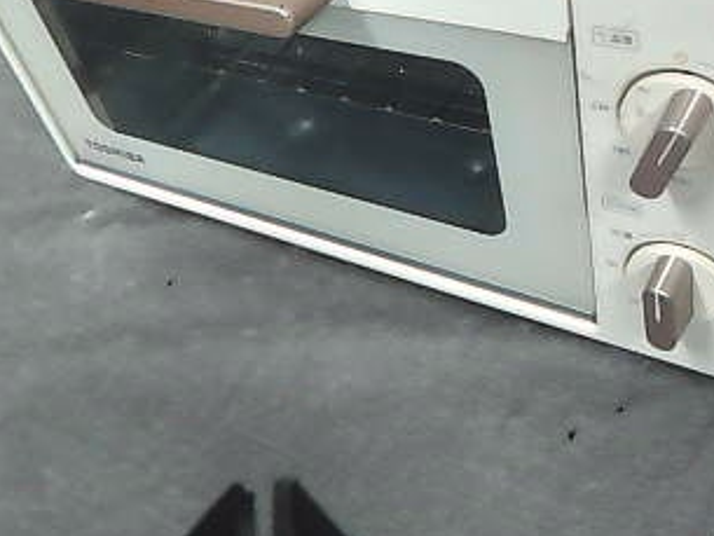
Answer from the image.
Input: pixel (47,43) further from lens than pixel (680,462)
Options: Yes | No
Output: Yes
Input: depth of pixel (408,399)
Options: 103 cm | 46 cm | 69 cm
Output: 46 cm
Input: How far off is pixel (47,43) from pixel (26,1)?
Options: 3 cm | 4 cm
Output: 3 cm
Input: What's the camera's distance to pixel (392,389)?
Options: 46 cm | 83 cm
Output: 46 cm
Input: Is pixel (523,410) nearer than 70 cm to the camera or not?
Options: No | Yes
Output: Yes
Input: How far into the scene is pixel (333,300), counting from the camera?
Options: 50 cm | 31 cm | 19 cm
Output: 50 cm
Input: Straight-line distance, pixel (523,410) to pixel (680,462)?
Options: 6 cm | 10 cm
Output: 6 cm
